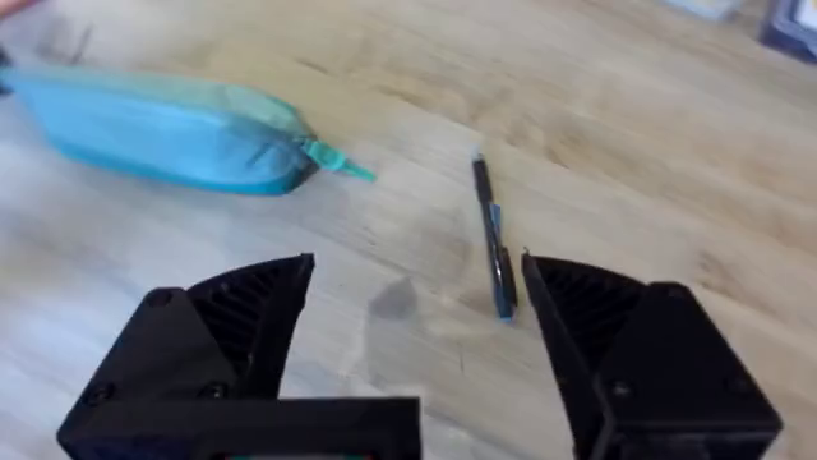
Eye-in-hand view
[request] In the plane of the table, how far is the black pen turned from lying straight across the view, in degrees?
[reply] 82°
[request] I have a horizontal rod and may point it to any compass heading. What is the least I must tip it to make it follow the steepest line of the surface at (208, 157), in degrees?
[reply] 66°
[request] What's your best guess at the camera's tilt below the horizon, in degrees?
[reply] 81°
